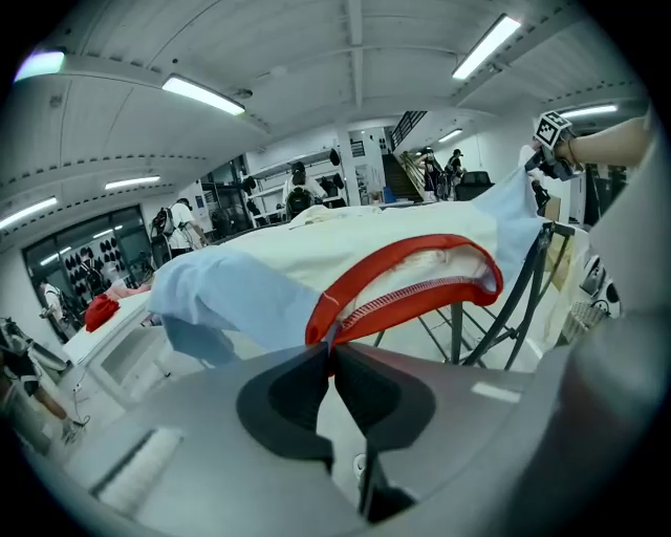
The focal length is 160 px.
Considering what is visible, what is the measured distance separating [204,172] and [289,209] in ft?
13.272

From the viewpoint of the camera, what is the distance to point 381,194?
2.858 m

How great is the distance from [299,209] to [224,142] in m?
3.022

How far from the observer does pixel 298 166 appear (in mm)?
1773

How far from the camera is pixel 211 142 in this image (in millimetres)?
2380

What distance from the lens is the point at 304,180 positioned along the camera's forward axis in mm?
1722

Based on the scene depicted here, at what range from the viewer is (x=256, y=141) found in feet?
9.441

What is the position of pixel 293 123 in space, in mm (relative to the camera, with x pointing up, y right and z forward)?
(2961, -759, 2619)

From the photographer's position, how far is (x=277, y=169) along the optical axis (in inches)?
110.86

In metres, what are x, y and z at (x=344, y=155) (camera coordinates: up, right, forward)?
(2.156, 0.299, 2.770)

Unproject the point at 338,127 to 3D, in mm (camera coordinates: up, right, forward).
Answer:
(2707, 174, 2546)

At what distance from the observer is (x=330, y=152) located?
2.348m

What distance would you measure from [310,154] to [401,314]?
10.118 feet

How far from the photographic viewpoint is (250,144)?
292.2 centimetres

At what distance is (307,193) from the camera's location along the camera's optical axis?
5.482 ft
